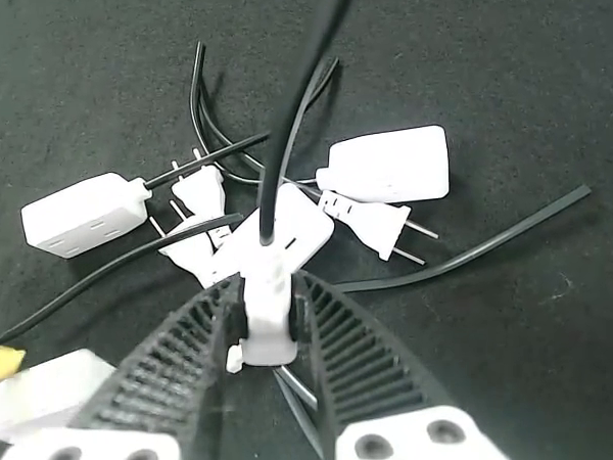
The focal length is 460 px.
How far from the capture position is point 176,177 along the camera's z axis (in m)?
0.225

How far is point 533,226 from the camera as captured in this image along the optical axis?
0.192 metres

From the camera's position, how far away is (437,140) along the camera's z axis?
0.189 meters

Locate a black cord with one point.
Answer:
(285,129)

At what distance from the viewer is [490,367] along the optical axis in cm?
17.5

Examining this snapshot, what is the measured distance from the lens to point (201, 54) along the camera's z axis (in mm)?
258

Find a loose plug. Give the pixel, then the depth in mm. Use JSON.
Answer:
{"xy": [374, 219], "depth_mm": 190}

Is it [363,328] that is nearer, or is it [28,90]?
[363,328]

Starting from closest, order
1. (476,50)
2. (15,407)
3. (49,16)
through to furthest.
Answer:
(15,407) → (476,50) → (49,16)

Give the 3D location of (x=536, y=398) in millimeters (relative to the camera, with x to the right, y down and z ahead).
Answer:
(82, 60, 168)

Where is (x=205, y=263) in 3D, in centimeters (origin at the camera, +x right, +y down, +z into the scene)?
(-4.5, 1.5, 20.6)

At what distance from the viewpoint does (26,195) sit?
0.257 meters

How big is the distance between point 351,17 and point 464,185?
11.9cm

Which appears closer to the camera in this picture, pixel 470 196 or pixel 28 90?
pixel 470 196

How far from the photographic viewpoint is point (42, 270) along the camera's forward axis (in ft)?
0.769

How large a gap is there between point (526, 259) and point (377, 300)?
61mm

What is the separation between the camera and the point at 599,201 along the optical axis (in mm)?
191

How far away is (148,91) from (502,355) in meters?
0.226

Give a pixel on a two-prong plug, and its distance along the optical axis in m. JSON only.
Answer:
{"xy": [268, 334], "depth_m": 0.127}

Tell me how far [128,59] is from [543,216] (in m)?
0.244

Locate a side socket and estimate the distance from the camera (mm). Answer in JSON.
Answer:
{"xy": [84, 214], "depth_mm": 206}
